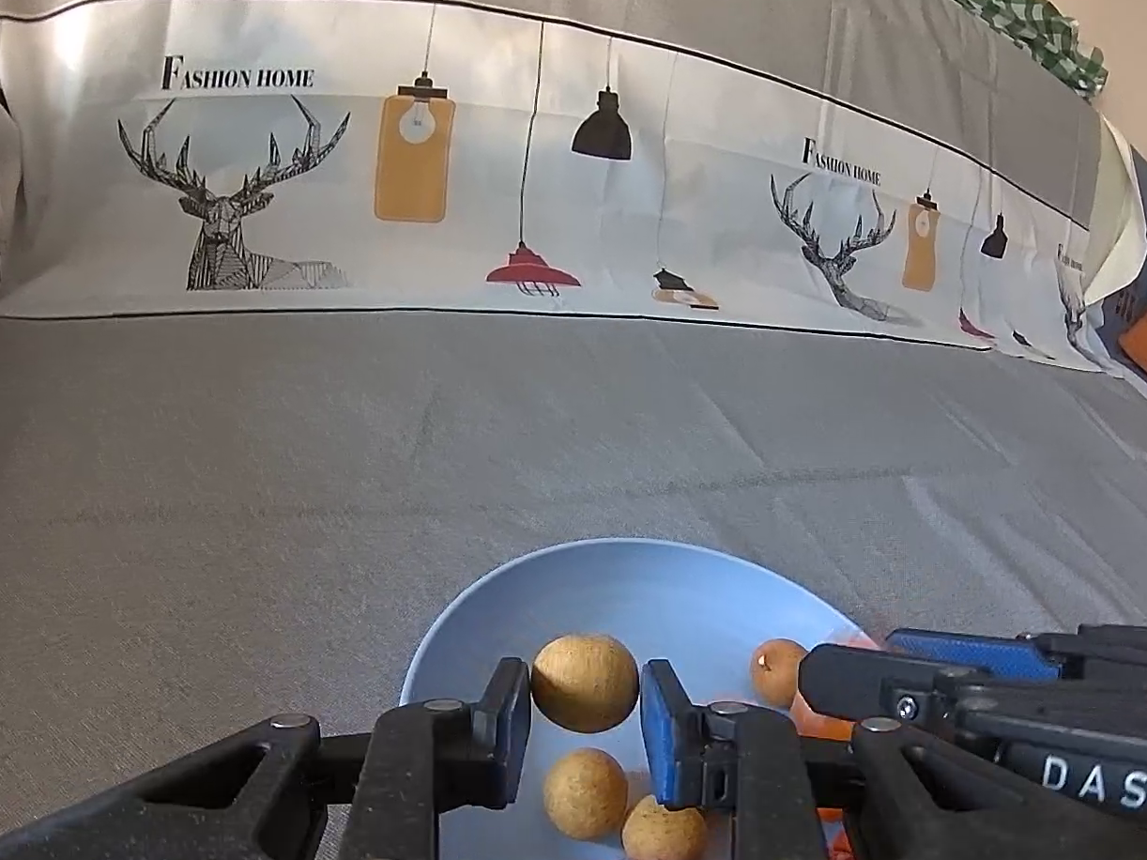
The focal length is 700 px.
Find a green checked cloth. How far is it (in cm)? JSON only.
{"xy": [1028, 18], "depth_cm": 76.5}
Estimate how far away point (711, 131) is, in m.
0.60
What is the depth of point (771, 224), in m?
0.67
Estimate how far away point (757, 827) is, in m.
0.07
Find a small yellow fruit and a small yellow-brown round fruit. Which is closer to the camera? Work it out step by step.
Small yellow fruit: at (657, 836), depth ≈ 18.9 cm
Small yellow-brown round fruit: at (585, 679), depth ≈ 14.1 cm
Compare the depths: 14.1 < 18.9
Answer: small yellow-brown round fruit
